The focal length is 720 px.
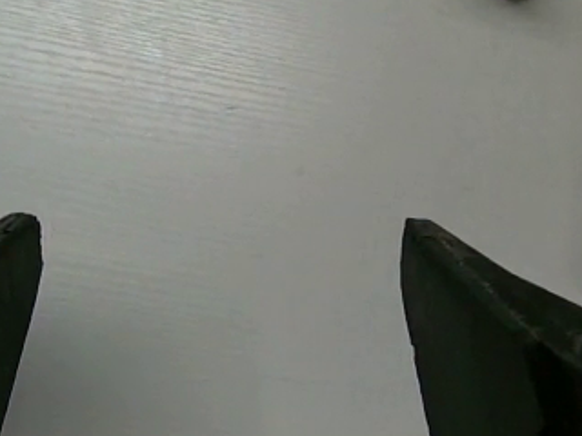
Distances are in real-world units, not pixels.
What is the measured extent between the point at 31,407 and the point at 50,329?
3.7 cm

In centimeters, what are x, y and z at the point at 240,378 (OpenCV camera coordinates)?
(-2.6, 8.2, 37.4)

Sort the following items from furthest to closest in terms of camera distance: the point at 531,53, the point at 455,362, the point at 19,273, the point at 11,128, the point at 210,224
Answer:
the point at 531,53 > the point at 210,224 > the point at 11,128 > the point at 19,273 > the point at 455,362

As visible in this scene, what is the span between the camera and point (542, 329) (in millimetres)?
90

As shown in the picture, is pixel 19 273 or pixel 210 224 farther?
pixel 210 224

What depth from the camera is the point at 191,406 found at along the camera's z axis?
36.5cm

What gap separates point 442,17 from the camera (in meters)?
0.40

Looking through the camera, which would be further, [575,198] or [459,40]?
[575,198]

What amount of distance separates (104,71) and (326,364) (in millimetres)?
191

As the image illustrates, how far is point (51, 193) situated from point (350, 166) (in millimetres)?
155

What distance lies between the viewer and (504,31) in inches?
16.30

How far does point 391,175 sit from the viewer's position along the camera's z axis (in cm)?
39.5

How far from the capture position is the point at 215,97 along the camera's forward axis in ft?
1.17

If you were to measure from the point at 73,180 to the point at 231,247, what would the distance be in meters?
0.09

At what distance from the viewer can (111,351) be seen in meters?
0.35

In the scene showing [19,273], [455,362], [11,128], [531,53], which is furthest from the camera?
[531,53]

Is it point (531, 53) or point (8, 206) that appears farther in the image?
point (531, 53)

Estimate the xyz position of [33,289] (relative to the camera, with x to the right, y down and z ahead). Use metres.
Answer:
(-0.053, 0.015, 0.145)

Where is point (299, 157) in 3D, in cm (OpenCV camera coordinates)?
(0.4, -3.2, 37.5)

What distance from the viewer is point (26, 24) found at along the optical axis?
1.054ft

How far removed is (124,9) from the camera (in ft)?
1.10

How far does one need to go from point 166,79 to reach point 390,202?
139mm

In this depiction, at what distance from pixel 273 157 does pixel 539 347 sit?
29.2cm
